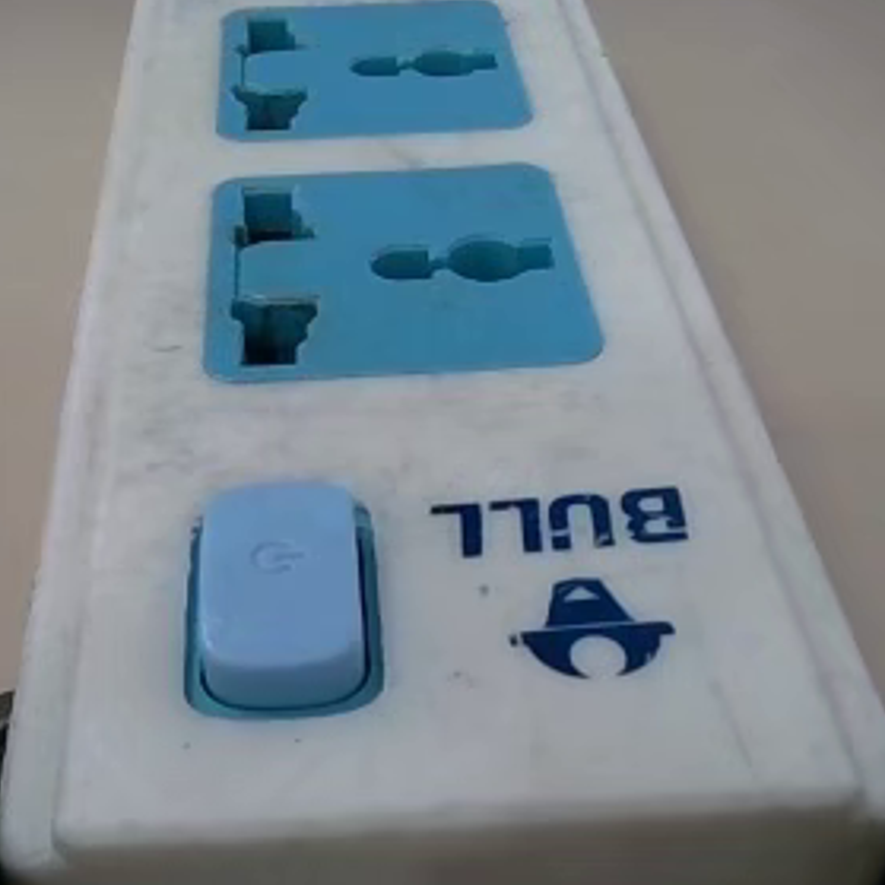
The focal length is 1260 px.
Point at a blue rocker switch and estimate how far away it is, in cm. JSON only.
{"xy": [277, 607], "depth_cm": 7.9}
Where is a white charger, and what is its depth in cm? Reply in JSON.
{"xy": [448, 702], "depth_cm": 7.7}
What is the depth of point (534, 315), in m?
0.104
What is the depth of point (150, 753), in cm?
7.5
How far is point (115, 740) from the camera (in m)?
0.076
